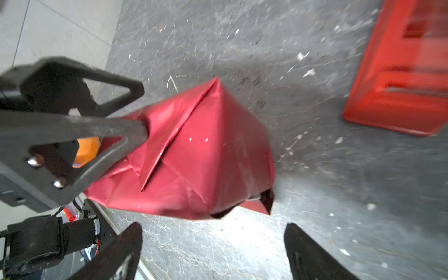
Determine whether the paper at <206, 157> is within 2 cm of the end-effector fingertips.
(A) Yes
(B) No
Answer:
(B)
